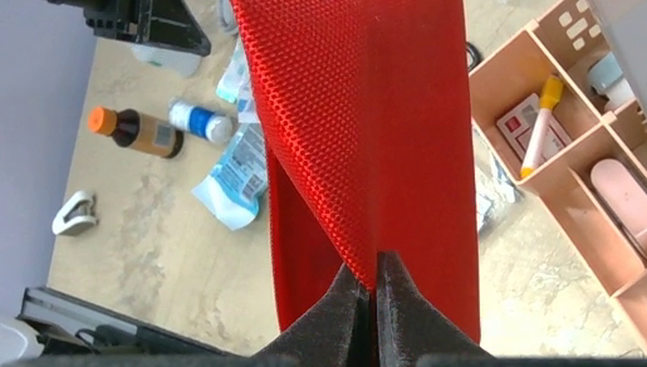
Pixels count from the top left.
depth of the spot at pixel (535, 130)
Roughly 362 millimetres.
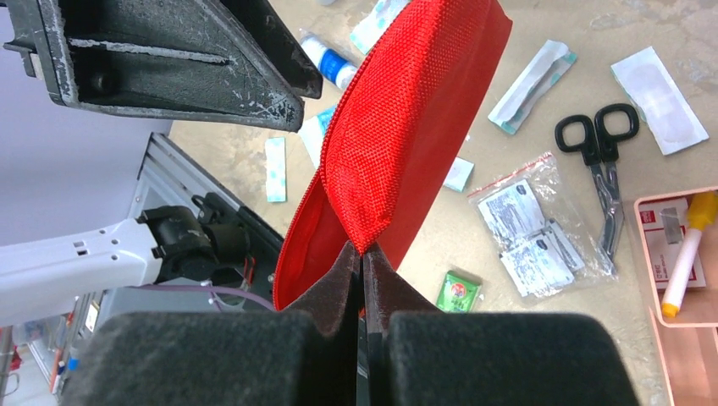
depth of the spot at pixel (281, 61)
Roughly 184 millimetres.
